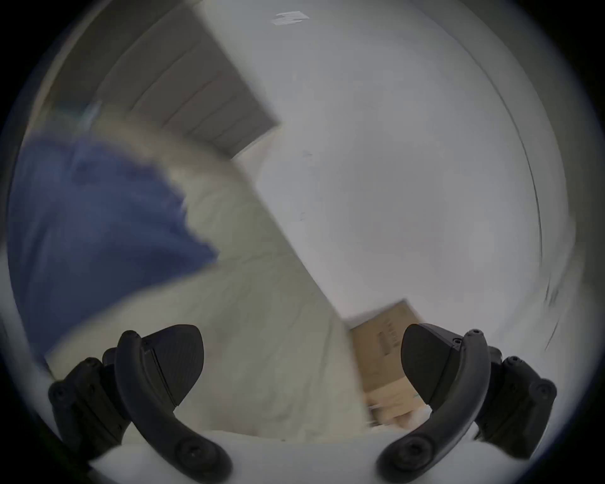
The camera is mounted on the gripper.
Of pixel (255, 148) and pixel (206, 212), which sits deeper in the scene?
pixel (255, 148)
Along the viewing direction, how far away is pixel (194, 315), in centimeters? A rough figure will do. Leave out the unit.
30
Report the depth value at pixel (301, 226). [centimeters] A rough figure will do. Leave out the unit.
113
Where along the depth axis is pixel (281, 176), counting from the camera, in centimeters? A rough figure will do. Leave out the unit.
106
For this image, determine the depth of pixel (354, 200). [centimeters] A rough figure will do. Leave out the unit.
106
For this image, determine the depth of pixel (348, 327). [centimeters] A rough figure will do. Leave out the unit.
112
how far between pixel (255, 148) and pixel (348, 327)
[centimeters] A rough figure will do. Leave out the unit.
134
